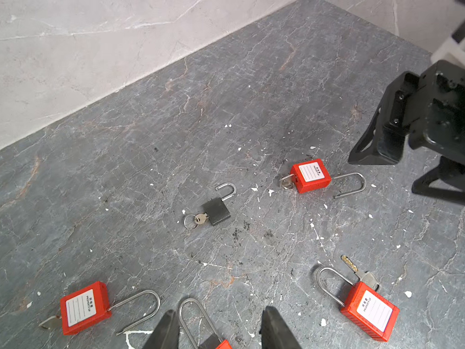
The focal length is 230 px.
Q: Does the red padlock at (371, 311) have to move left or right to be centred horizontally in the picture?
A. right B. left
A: B. left
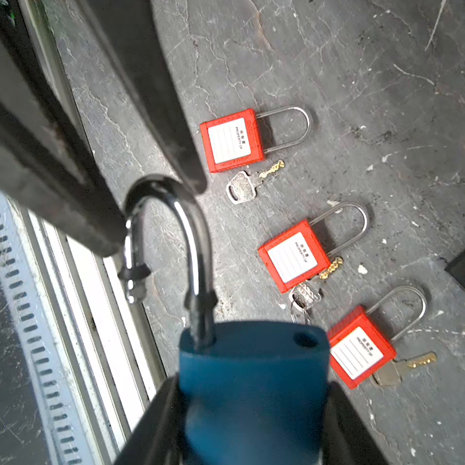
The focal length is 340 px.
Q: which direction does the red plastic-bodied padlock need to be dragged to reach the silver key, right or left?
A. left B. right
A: B. right
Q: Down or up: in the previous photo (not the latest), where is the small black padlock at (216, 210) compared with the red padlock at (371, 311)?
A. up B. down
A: A. up
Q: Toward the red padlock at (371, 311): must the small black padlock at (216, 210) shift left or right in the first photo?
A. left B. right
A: B. right
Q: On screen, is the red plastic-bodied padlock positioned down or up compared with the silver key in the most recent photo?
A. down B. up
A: B. up
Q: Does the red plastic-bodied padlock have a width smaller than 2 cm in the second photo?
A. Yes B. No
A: B. No
